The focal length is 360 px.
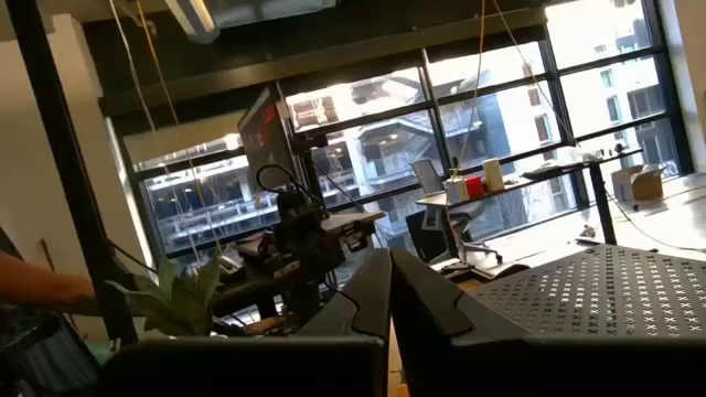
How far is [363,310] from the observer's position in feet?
0.219

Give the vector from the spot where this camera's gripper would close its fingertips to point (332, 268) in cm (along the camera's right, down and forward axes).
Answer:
(-5.8, 9.8, 49.4)

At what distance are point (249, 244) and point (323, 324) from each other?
1340 mm

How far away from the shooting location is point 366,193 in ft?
12.212

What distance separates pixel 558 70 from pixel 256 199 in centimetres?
351.3

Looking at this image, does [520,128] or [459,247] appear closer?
[459,247]

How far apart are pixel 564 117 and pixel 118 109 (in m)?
4.486

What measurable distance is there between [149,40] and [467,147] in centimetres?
322.1

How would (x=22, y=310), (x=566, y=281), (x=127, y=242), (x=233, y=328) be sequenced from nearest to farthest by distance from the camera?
(x=566, y=281)
(x=233, y=328)
(x=22, y=310)
(x=127, y=242)

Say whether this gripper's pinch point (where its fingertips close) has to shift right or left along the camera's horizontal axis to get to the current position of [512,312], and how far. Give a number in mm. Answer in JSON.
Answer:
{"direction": "right", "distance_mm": 123}

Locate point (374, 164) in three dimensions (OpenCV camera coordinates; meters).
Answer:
(0.142, -0.353, 3.712)

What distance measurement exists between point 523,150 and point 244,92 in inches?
117.44

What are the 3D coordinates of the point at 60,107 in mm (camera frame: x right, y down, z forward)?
(-565, -172, 665)

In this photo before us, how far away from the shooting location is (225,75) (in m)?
3.311

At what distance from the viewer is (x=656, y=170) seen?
3.718 metres

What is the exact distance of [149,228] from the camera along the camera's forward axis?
3.461 m

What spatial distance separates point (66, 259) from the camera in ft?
9.512

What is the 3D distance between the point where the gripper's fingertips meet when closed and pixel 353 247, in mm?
549

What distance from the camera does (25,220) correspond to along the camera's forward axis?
2.833m

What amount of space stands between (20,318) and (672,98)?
18.408 feet

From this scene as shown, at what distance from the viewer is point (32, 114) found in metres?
2.795

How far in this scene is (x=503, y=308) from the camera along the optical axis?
326mm

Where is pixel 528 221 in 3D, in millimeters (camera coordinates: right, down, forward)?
(1832, 241, 3895)

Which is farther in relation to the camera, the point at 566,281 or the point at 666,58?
the point at 666,58

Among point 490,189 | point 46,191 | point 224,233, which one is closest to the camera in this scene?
point 490,189

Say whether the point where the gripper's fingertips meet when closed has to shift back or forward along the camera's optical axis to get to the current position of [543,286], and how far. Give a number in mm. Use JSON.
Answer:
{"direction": "forward", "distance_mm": 241}

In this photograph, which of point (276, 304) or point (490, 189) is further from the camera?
point (490, 189)
